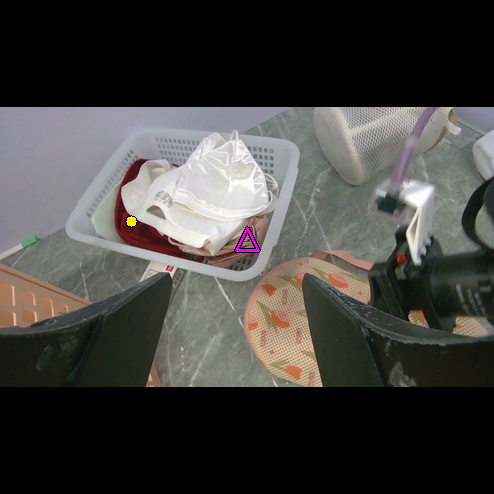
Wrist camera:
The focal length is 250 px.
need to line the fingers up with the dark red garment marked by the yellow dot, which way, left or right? left
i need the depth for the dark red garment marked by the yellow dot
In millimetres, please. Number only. 457
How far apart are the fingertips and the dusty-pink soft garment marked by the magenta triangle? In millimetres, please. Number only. 262
